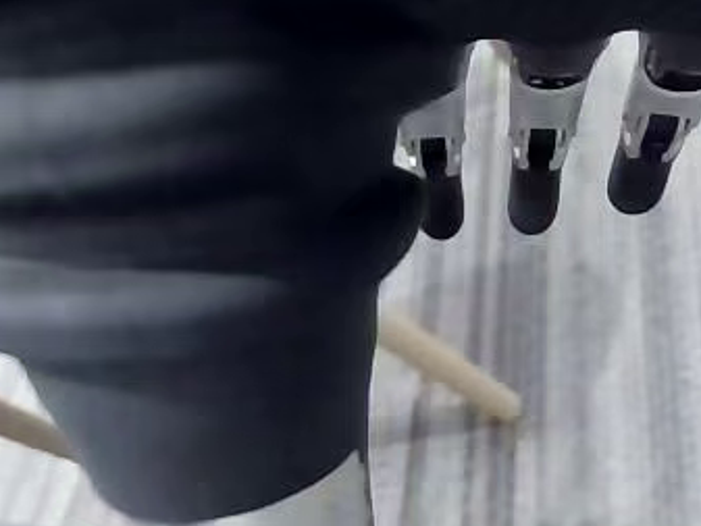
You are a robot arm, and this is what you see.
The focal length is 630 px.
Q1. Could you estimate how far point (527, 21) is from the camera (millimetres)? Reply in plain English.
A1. The z-distance from the camera to point (527, 21) is 67 millimetres.

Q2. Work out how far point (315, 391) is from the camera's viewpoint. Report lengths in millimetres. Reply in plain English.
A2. Point (315, 391) is at a depth of 60 millimetres.

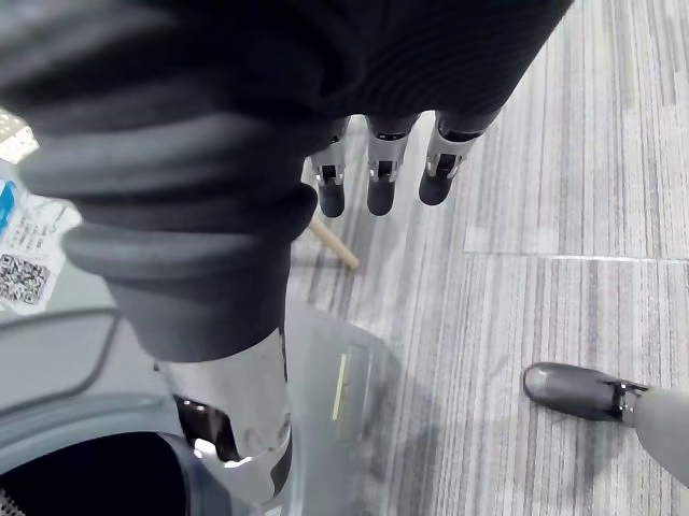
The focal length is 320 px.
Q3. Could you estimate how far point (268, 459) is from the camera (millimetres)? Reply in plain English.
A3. The z-distance from the camera to point (268, 459) is 88 millimetres.

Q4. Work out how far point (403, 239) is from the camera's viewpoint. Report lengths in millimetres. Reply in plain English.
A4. Point (403, 239) is at a depth of 691 millimetres.

